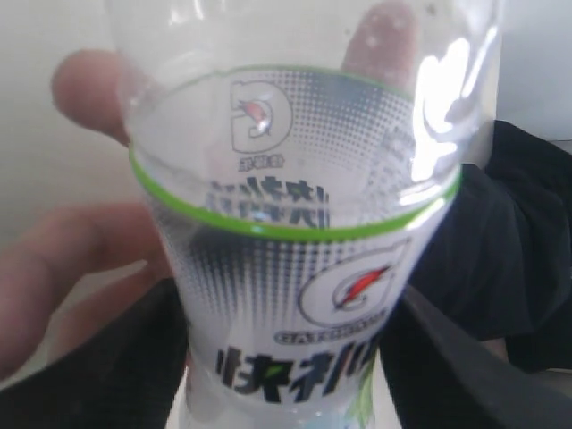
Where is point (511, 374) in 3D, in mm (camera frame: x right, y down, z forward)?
(39, 31, 75)

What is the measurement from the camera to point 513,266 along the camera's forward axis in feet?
1.244

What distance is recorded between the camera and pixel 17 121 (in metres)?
0.166

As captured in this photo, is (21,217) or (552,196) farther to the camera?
(552,196)

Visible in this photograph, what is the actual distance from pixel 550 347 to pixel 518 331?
0.406 feet

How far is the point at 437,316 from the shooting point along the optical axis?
97mm

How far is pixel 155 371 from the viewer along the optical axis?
0.310ft

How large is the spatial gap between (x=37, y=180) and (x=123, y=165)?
0.119 ft

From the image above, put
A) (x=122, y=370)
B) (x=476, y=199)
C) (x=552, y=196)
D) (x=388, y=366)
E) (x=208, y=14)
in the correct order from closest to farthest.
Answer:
(x=122, y=370) < (x=388, y=366) < (x=208, y=14) < (x=476, y=199) < (x=552, y=196)

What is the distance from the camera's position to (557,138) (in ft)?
3.461

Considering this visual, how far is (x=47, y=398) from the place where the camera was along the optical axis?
0.064m

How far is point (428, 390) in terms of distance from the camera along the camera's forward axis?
0.287 ft

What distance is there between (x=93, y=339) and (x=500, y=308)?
14.81 inches

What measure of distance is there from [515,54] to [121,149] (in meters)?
0.674

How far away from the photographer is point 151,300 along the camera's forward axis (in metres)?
0.099

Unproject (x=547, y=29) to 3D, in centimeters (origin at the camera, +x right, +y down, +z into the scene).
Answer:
(35.3, -22.3, 59.7)

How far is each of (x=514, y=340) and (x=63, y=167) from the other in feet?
1.693

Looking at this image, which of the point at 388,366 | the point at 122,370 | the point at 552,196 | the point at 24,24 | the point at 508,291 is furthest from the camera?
the point at 552,196

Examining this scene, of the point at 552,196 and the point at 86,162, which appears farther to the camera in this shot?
the point at 552,196

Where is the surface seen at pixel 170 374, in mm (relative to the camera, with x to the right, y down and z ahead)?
(-27, 42, 104)

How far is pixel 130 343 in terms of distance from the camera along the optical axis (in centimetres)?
8.2

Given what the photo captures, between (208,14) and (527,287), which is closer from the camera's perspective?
(208,14)
